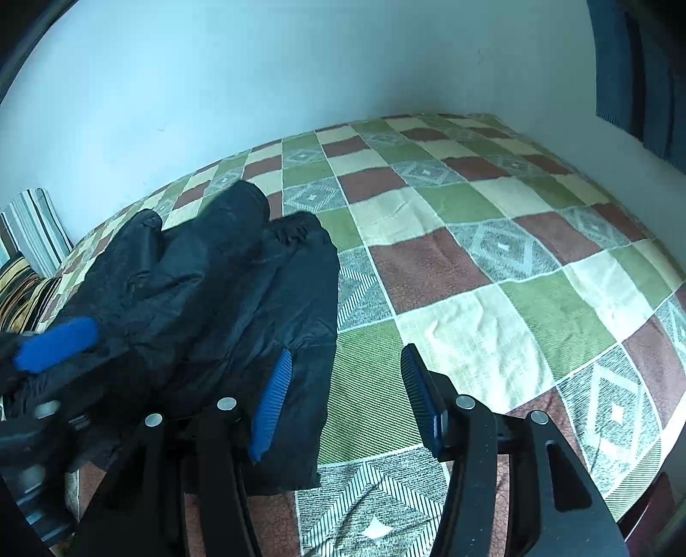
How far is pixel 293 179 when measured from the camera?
1.534 feet

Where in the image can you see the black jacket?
(223, 300)

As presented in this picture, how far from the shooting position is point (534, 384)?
14.8 cm

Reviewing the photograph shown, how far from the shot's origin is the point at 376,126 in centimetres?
61.6

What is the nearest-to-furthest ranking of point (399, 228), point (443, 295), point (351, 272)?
1. point (443, 295)
2. point (351, 272)
3. point (399, 228)

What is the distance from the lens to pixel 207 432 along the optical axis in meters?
0.059

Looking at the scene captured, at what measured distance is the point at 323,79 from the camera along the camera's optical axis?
604mm

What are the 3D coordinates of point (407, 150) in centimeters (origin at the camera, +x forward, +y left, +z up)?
(48.0, -12.5, 28.2)

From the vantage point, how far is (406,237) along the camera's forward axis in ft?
0.970

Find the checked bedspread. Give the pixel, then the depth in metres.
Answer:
(492,265), 0.239 metres

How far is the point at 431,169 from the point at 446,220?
6.19 inches

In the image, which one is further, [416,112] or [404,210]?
[416,112]

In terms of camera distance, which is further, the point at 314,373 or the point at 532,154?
the point at 532,154

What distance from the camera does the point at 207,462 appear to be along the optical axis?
0.048 metres

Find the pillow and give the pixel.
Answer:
(30, 240)

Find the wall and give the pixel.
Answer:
(257, 64)

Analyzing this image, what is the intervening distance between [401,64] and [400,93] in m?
0.104

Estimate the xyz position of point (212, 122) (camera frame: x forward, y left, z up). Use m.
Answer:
(0.630, 0.424, 0.517)

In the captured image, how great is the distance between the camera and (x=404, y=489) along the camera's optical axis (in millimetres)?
126

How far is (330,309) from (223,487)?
0.162m

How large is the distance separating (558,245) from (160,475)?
376 mm
